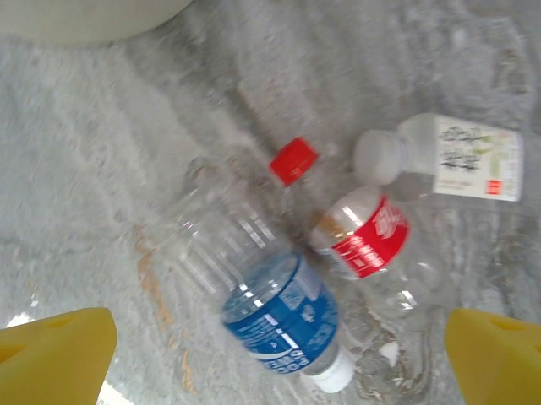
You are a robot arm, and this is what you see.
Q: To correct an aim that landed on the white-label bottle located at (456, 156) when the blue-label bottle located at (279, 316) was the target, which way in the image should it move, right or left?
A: left
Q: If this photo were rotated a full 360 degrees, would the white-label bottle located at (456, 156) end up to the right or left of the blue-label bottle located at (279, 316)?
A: right
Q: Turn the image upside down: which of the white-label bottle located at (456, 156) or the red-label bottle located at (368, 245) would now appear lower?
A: the white-label bottle
